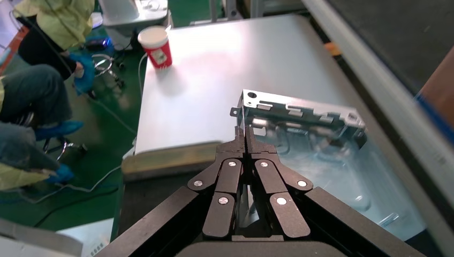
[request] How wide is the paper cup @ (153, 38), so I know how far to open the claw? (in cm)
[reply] Around 6.9 centimetres.
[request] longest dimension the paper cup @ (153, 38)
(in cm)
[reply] Around 11.8 centimetres.
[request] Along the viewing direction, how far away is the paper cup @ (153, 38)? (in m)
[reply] Around 0.654 metres.
